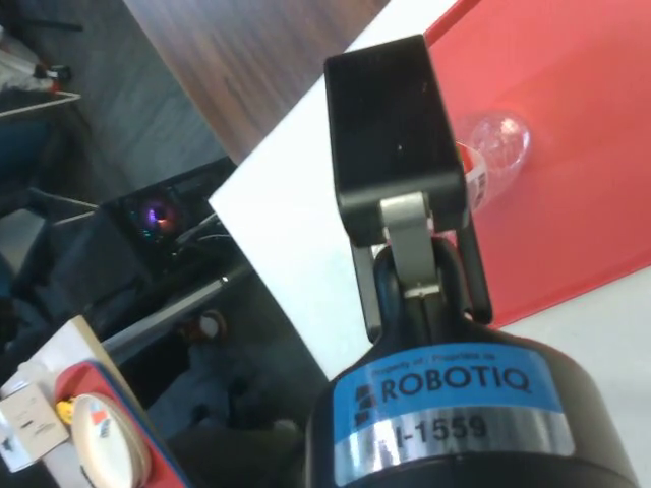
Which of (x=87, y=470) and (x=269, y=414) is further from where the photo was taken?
(x=269, y=414)

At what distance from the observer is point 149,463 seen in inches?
48.24

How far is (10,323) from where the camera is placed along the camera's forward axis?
244.3cm

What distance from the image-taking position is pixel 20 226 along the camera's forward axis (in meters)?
2.093

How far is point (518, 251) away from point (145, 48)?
5.334ft

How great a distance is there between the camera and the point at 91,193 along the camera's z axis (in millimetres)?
2342

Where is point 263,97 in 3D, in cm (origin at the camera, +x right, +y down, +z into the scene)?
(-7.3, -18.0, 71.0)

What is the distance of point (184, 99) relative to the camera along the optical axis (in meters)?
1.862

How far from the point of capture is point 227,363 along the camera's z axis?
7.199 feet

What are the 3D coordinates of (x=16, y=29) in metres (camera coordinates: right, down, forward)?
(-1.106, -0.800, 2.219)

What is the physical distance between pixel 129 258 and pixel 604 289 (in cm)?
119.0

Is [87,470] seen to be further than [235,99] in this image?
Yes

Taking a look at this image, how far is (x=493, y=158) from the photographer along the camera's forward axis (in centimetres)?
48.6

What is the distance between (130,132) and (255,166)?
150.2cm

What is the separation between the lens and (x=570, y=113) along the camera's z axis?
489 millimetres

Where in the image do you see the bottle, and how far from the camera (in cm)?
(500, 140), 50.6 cm

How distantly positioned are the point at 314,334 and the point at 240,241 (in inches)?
5.91

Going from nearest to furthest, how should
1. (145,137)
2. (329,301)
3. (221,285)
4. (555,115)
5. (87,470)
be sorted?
(555,115), (329,301), (87,470), (221,285), (145,137)
